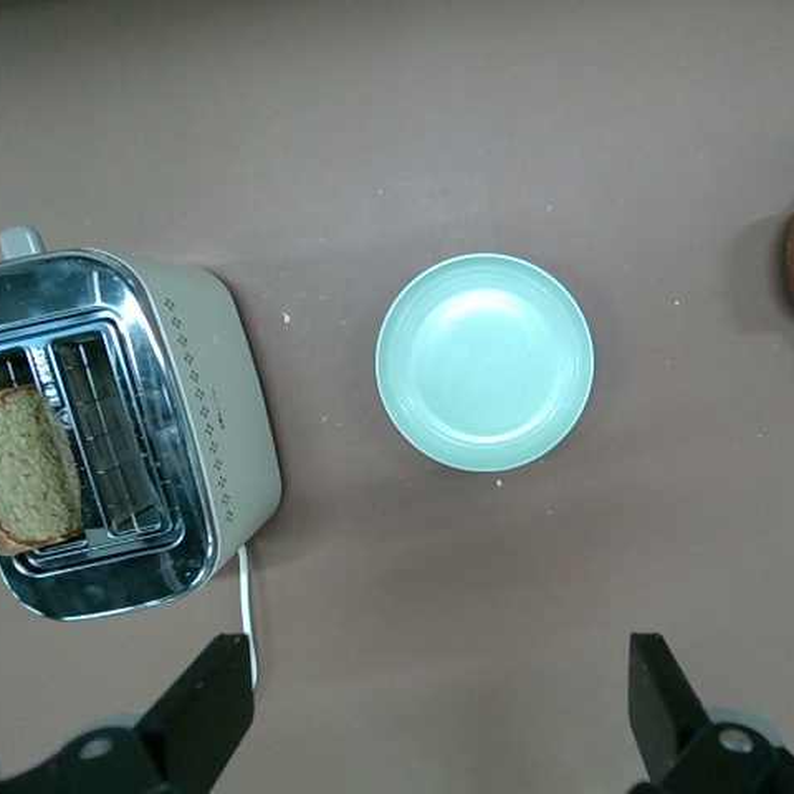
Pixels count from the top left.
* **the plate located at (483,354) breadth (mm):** 198
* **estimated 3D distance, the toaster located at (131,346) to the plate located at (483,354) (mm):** 294
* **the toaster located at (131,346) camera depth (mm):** 418
